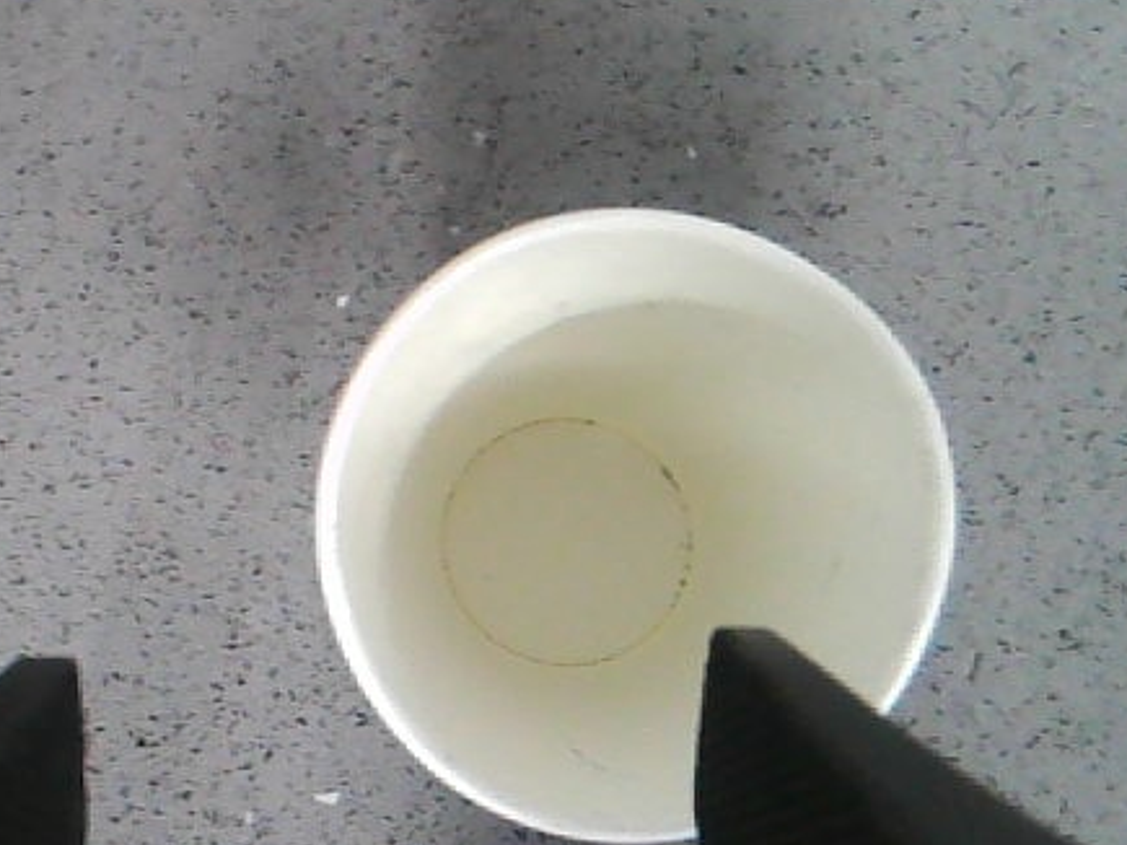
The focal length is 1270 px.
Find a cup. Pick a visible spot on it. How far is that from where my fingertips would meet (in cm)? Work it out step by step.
Where the fingertips would meet: pixel (391, 720), depth ≈ 12.0 cm
Cup: pixel (630, 434), depth ≈ 30.7 cm
Forward = object depth - fingertip depth = 30.7 - 12.0 = 18.7 cm
Right of the fingertips ≈ 5.8 cm
Down from the fingertips ≈ -2.2 cm
Distance = √(forward² + right² + down²) = √(18.7² + 5.8² + (-2.2)²) = 19.7 cm
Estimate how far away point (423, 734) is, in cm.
18.1
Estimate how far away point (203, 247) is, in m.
0.328
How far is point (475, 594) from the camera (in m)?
0.309
